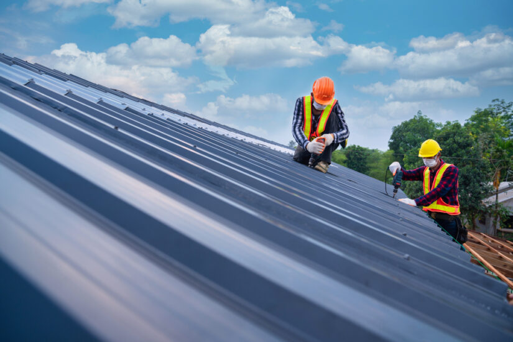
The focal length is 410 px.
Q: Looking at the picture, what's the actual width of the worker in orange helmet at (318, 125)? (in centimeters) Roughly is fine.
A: 52 cm.
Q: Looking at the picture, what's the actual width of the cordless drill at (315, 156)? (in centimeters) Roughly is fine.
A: 7 cm.
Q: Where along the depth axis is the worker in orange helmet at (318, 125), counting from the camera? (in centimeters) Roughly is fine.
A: 379 cm.
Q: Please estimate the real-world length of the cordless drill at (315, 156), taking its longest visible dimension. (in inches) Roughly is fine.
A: 12 in.
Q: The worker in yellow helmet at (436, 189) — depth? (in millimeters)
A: 4311 mm.
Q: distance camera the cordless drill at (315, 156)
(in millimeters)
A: 3945 mm.
